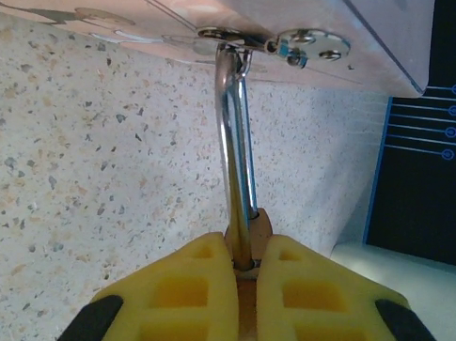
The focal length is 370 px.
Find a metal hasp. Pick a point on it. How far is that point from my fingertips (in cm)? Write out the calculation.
Where the fingertips would meet: pixel (247, 258), depth: about 9.3 cm
Metal hasp: pixel (230, 66), depth: about 7.8 cm
Ahead = object depth - fingertip depth = 7.8 - 9.3 = -1.5 cm
Right of the fingertips: about -0.4 cm
Down from the fingertips: about -4.7 cm
Total distance = sqrt(ahead^2 + right^2 + down^2) = sqrt((-1.5)^2 + (-0.4)^2 + (-4.7)^2) = 4.9 cm
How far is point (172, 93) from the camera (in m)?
0.158
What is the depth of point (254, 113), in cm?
22.0
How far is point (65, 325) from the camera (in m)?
0.126
